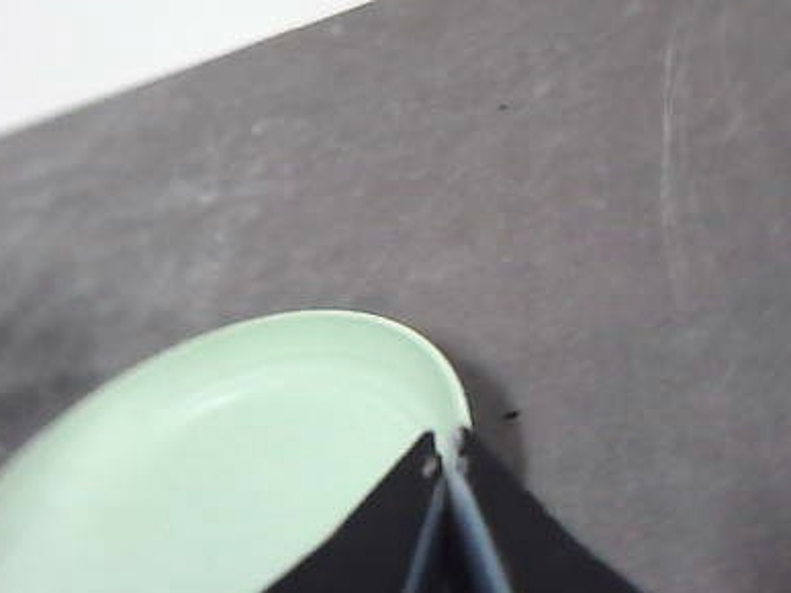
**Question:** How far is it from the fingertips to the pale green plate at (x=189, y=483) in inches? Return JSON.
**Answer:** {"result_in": 9.1}

